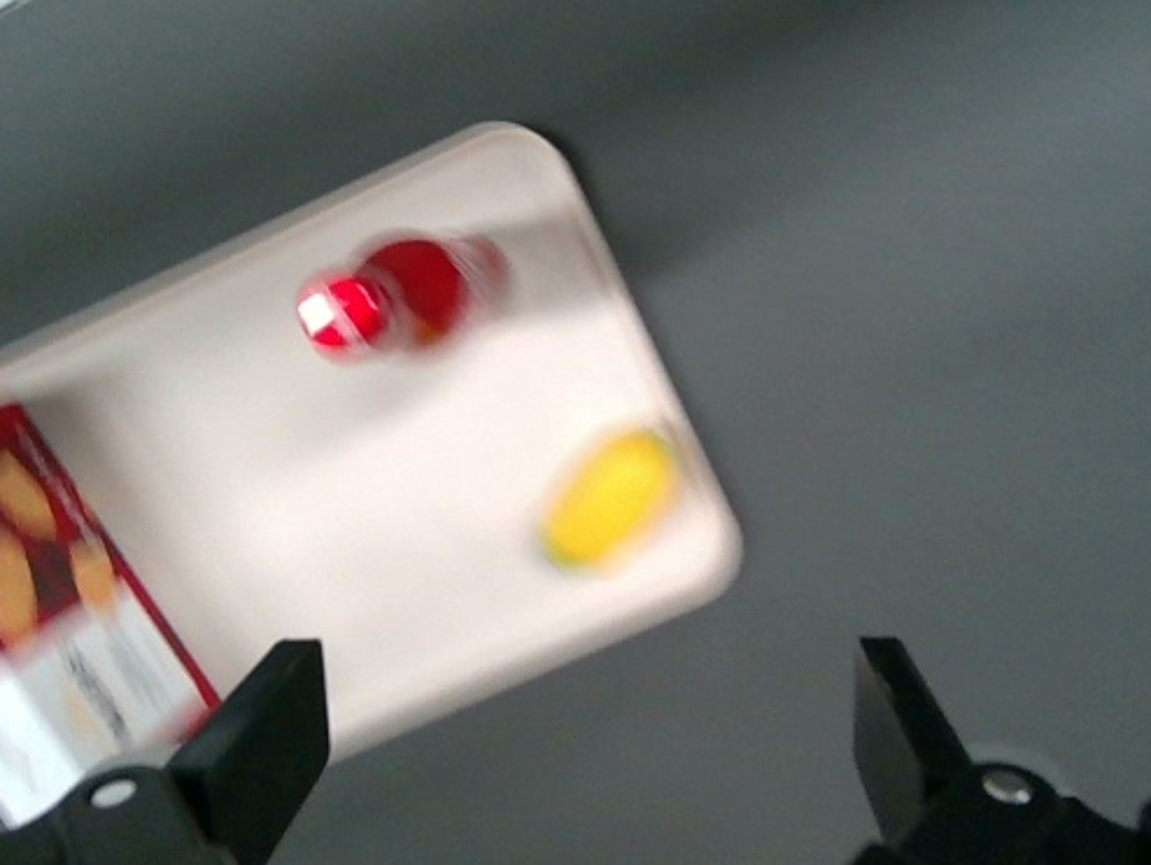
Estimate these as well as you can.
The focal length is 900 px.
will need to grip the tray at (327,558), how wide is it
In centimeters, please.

30.7 centimeters

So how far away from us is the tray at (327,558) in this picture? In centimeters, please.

48.9 centimeters

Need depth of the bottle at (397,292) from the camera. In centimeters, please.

32.5 centimeters

